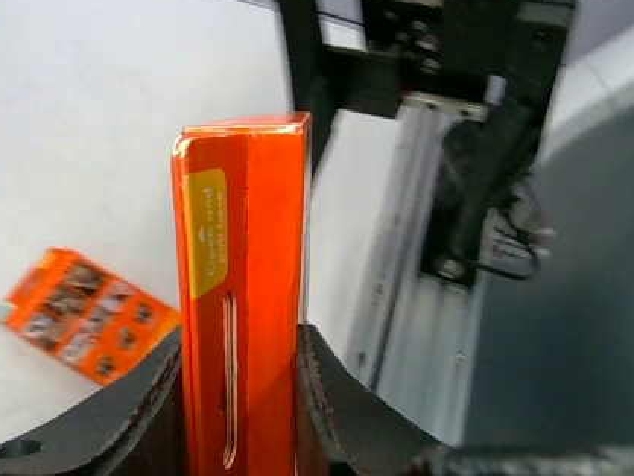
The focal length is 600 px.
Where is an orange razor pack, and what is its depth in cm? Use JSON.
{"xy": [237, 171], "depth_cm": 11.7}
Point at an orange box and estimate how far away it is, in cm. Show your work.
Position in the image: (93, 320)
Edges: (61, 359), (112, 273)
Span in the image = sqrt((112 - 61)^2 + (359 - 273)^2) = 100 px
Actual span ≈ 9.8 cm
Distance from the camera = focal length * actual span / span in the image = 600 * 9.8 / 100 = 58.8 cm
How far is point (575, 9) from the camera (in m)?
0.258
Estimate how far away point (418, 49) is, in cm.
32.0
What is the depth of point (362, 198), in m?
0.705
